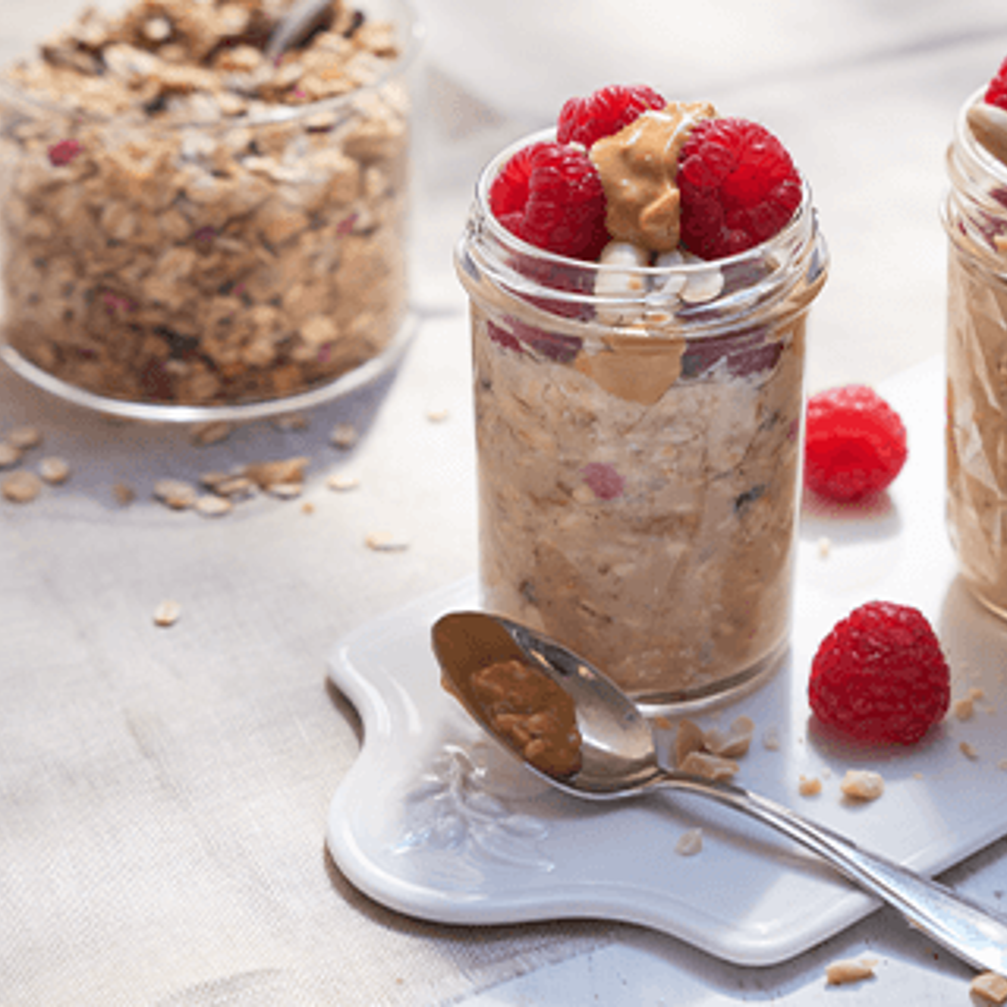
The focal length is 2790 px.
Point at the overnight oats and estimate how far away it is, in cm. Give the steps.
Position in the image: (640, 391)
Edges: (634, 89), (652, 700)
Apparent size = sqrt((652 - 634)^2 + (700 - 89)^2) = 611 px
True size ≈ 11.5 cm
Distance from the camera = focal length * true size / apparent size = 2790 * 11.5 / 611 = 52.5 cm
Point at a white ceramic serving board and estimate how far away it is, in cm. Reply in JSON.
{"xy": [933, 791], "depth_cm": 54.0}
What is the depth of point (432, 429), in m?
0.673
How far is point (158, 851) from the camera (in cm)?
53.7
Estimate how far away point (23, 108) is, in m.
0.652
